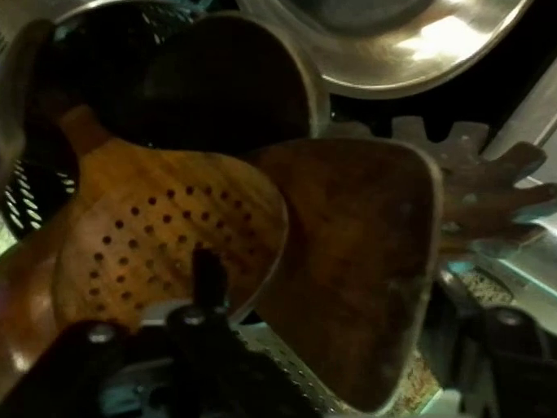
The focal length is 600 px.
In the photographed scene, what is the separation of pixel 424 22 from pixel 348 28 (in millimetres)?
58

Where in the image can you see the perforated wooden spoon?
[173, 237]

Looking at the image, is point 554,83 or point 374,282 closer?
point 374,282

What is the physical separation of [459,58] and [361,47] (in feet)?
0.23

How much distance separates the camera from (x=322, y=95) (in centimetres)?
20.6

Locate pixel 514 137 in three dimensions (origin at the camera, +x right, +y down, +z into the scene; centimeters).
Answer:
(15.3, -4.6, 41.5)

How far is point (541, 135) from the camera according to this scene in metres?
0.40

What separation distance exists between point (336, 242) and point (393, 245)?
22 millimetres

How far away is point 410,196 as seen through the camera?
15.7 centimetres

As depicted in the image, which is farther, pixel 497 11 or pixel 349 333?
pixel 497 11

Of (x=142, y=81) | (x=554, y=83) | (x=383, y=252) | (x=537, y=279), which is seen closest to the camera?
(x=383, y=252)

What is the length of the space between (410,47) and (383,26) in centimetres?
2.4

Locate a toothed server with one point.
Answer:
(490, 180)

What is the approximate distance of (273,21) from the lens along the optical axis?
387 millimetres

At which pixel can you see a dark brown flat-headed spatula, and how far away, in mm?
(361, 285), 169 mm

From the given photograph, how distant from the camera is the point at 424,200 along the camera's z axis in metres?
0.15

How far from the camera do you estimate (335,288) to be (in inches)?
7.00

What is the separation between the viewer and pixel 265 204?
0.19 m

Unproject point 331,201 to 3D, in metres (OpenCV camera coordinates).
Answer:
(0.015, -0.002, 0.180)

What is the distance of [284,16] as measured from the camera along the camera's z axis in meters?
0.40
